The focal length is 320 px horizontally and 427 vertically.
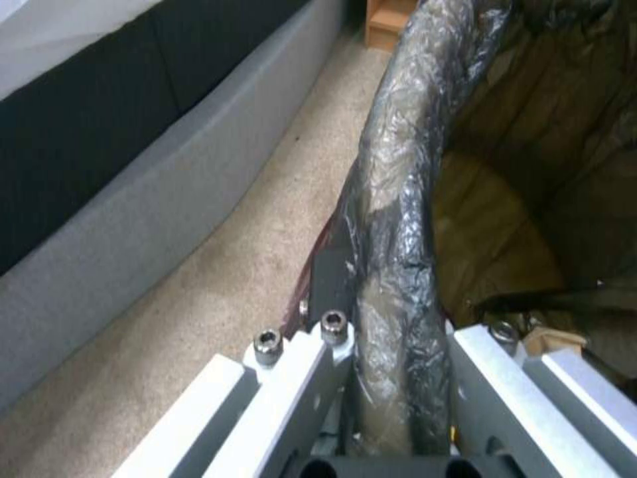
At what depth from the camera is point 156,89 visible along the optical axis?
0.46m

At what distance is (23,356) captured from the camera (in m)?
0.44

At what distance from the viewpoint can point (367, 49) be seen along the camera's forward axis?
102.0 cm

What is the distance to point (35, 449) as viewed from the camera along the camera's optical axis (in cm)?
44.9

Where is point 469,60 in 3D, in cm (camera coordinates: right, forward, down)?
(6.6, 14.1, -6.0)

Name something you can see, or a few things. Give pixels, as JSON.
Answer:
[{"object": "dark bag liner", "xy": [398, 218]}]

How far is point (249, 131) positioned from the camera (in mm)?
640

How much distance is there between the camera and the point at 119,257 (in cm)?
49.0

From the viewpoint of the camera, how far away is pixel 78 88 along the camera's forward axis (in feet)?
1.19

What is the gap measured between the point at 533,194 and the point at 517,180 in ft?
0.05

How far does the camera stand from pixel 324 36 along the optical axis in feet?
2.95

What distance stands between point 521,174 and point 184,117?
46.9 centimetres

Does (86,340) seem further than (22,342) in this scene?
Yes

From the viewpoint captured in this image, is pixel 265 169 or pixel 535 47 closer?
pixel 535 47

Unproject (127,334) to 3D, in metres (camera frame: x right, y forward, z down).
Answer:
(-0.319, 0.537, 0.113)

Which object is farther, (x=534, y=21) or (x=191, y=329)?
(x=191, y=329)

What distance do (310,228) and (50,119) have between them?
41.7cm

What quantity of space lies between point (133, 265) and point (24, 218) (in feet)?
0.54
